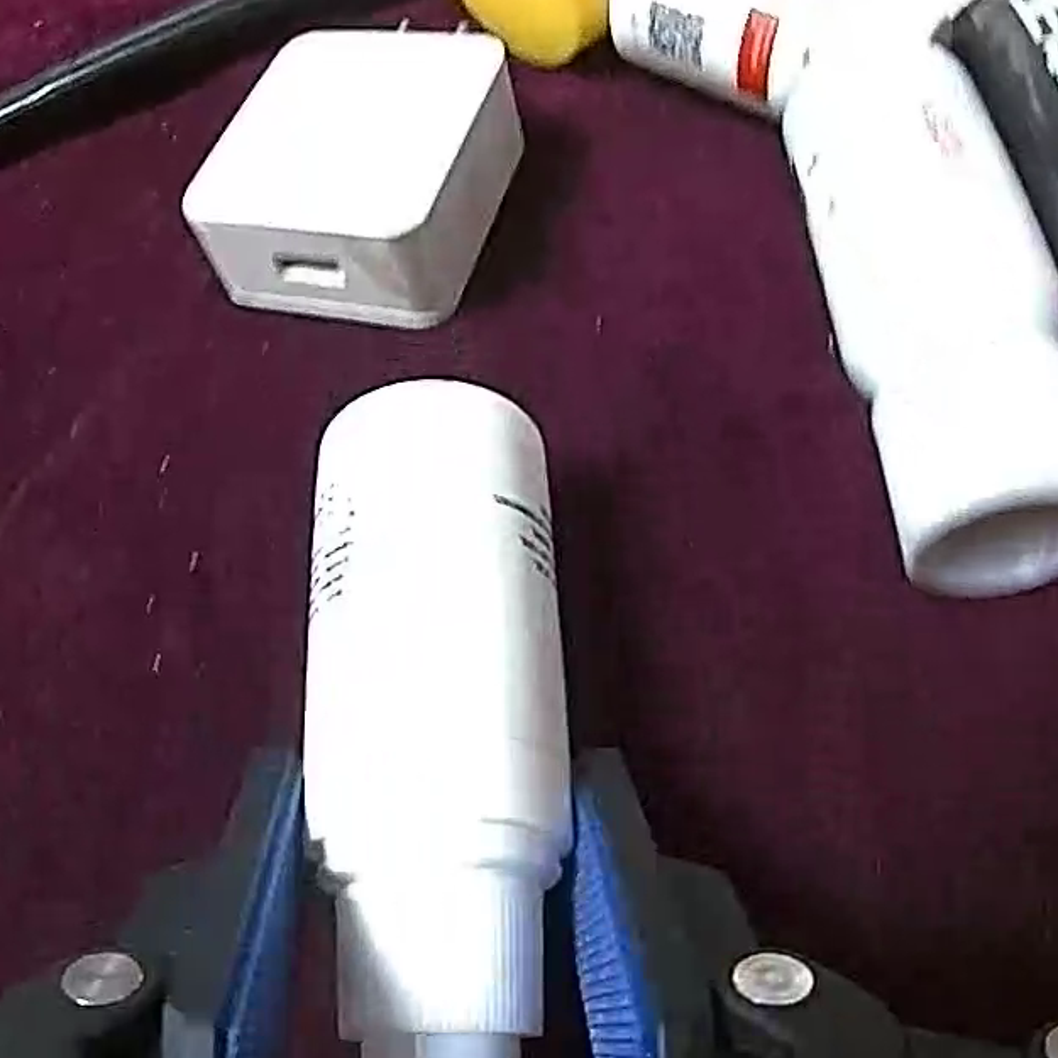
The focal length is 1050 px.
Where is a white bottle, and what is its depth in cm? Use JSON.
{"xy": [430, 596], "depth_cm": 11.1}
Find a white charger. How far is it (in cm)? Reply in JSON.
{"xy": [361, 205], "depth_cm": 15.5}
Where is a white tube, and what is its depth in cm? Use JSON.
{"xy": [957, 325], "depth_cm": 11.6}
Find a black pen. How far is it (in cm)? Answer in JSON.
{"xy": [178, 36], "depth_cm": 21.3}
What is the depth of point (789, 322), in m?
0.154
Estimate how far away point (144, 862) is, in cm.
13.6
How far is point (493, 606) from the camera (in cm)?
11.1
